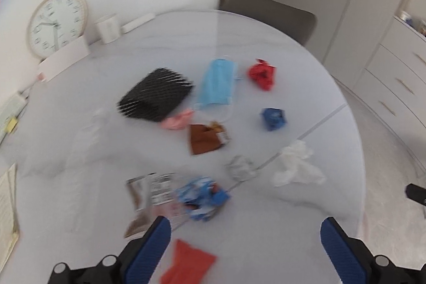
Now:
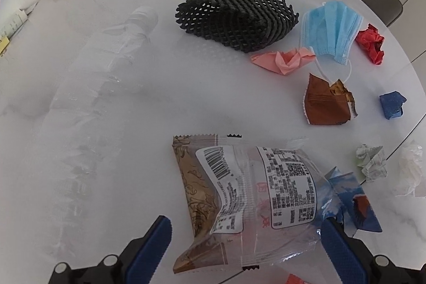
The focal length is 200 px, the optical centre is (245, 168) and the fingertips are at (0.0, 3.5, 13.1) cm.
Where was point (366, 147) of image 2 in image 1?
[235, 158]
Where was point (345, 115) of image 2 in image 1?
[217, 142]
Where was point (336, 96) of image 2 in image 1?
[207, 133]
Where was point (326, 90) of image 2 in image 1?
[201, 131]
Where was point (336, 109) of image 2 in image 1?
[210, 140]
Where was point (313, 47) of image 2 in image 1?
[201, 101]
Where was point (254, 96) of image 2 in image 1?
[162, 147]
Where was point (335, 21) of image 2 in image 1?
[213, 77]
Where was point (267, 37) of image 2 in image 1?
[161, 112]
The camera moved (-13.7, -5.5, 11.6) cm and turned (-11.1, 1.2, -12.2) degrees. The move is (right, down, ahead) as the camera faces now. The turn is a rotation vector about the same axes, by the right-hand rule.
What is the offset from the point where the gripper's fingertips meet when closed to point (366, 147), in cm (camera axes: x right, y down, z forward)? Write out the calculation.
Same point in image 1: (235, 158)
Lens distortion: too large to triangulate
Depth by eye ≈ 17.5 cm
Right of the camera ≈ 12.3 cm
Down from the camera ≈ -2.1 cm
Offset = (right, down, depth) - fingertips = (12.3, -2.1, 17.5) - (0.0, 3.5, 13.1) = (12.3, -5.6, 4.4) cm
Between the fingers? no
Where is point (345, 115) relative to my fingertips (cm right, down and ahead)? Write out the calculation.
Same point in image 1: (217, 142)
Lens distortion: too large to triangulate
Depth by eye ≈ 18.3 cm
Right of the camera ≈ 10.4 cm
Down from the camera ≈ -5.5 cm
Offset = (right, down, depth) - fingertips = (10.4, -5.5, 18.3) - (0.0, 3.5, 13.1) = (10.4, -9.0, 5.2) cm
Between the fingers? no
